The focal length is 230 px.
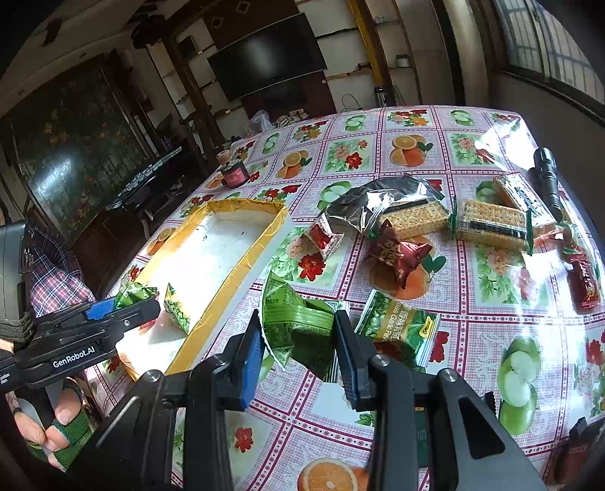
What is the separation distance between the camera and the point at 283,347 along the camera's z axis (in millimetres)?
107

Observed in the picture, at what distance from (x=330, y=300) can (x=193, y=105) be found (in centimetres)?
323.8

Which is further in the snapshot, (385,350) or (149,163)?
(149,163)

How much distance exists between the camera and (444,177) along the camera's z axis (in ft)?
0.96

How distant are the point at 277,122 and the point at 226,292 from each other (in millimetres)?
2428

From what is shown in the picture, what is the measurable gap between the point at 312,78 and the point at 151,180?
181.0 cm

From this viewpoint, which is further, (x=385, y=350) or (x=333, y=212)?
(x=333, y=212)

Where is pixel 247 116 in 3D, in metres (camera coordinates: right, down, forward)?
(-0.641, -1.684, 2.419)

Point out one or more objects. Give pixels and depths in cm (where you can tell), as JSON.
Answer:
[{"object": "box", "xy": [246, 206], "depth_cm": 36.2}, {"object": "black torch", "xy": [548, 181]}, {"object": "green pea packet", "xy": [401, 325], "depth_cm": 16.8}, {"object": "red candy", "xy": [584, 280]}, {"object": "jar", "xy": [235, 176], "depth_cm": 49.8}, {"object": "maroon packet", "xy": [397, 257], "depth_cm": 20.3}]

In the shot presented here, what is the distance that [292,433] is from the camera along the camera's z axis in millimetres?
147

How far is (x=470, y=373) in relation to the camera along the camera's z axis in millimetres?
130

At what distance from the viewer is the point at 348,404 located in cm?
15.3

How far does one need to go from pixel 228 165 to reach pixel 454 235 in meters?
0.47

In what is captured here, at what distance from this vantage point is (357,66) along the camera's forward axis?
162.3 cm

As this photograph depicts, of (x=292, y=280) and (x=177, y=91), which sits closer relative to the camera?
(x=292, y=280)

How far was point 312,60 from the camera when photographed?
163.1 cm

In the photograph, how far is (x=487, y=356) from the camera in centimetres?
13.1

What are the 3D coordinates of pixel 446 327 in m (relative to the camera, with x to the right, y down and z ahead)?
(0.127, 0.062, 0.166)
